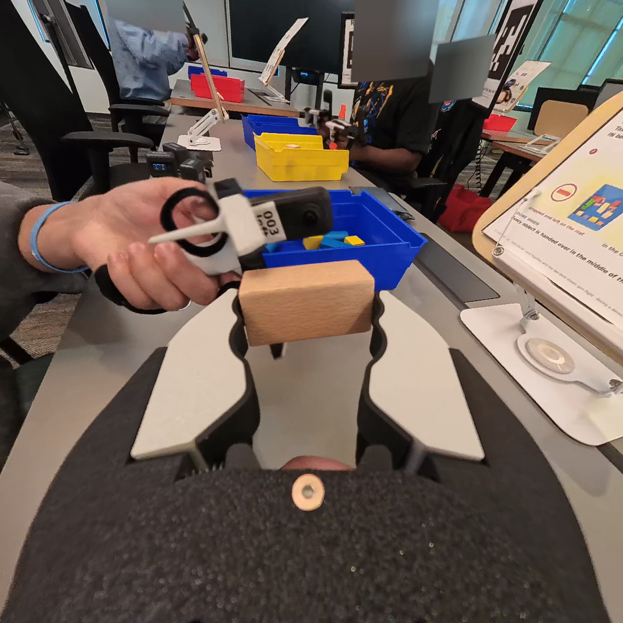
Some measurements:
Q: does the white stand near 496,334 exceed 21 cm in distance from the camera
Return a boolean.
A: True
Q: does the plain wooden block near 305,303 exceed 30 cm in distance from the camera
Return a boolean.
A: False
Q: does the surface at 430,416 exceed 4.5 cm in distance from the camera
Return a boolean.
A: True
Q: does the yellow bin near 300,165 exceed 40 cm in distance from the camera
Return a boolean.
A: True
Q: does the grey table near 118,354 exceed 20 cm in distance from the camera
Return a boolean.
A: True
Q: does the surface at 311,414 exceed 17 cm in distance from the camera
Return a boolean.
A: True
